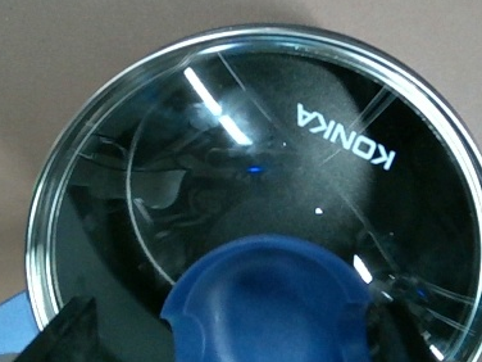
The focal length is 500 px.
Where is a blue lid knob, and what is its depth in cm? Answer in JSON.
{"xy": [267, 331], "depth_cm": 15.0}
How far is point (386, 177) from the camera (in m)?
0.208
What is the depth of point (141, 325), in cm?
21.5
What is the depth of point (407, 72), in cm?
16.8
